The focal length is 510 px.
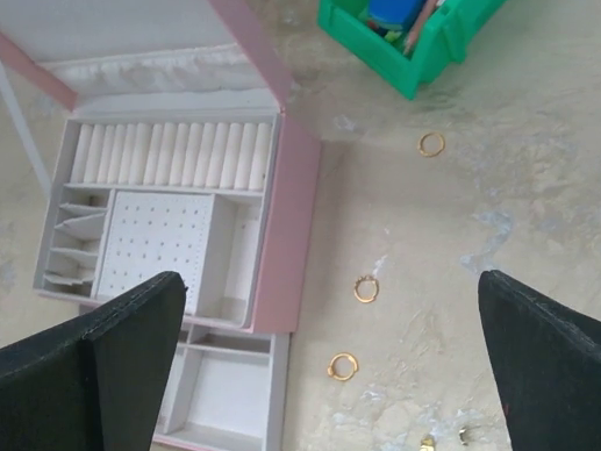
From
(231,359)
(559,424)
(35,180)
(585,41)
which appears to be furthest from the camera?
(35,180)

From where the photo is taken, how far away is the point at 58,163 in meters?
0.494

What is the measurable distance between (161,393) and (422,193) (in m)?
0.324

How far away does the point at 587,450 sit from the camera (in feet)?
0.270

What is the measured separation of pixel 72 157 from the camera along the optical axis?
1.626 ft

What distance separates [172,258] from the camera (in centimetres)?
41.7

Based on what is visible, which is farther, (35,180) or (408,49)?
(35,180)

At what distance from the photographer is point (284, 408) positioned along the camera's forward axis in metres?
0.431

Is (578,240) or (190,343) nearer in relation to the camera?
(578,240)

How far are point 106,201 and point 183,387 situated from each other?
18.5 cm

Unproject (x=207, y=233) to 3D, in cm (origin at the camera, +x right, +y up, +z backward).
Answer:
(-7.3, -0.6, -40.5)

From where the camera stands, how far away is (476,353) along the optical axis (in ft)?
1.234

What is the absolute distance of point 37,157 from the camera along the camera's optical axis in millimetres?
506

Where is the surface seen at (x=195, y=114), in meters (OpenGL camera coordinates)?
(-0.086, 0.092, -0.426)

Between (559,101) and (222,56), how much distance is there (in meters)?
0.262

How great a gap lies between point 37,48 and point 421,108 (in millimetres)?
318

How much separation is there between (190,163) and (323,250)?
0.136 meters

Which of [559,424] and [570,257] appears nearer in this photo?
[559,424]

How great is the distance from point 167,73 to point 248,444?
12.42 inches

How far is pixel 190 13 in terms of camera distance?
13.44 inches

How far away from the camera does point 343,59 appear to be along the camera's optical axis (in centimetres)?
47.0

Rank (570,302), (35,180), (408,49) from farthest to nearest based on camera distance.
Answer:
1. (35,180)
2. (408,49)
3. (570,302)

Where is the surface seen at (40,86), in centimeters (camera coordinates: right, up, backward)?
(-22.3, 11.9, -44.7)
